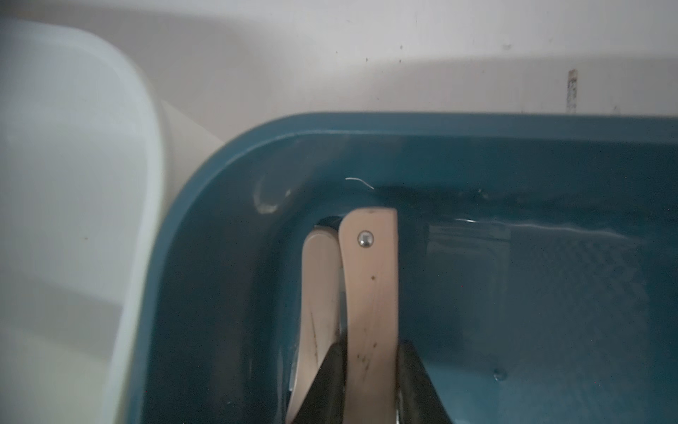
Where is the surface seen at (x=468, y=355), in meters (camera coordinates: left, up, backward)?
(-0.057, -0.061, -0.111)

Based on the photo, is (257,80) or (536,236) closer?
(536,236)

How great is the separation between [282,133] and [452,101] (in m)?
0.100

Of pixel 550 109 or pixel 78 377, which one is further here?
pixel 78 377

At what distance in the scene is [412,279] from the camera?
0.385ft

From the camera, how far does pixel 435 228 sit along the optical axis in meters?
0.117

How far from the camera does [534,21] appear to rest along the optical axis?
0.120 m

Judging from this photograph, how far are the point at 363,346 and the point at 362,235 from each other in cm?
3.6

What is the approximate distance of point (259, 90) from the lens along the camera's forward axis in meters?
0.138

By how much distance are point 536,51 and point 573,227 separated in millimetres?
83

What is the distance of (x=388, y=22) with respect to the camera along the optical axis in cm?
13.1

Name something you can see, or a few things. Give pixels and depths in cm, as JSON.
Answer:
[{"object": "peach-pink fruit knife", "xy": [370, 287], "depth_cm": 8.6}]

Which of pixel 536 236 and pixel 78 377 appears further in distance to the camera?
pixel 78 377

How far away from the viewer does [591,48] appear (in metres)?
0.115

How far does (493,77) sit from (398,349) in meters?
0.130

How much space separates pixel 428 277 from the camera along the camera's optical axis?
0.116 metres

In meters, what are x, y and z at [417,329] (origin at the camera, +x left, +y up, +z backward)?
(-0.035, -0.051, -0.115)

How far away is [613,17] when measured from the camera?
0.115 metres
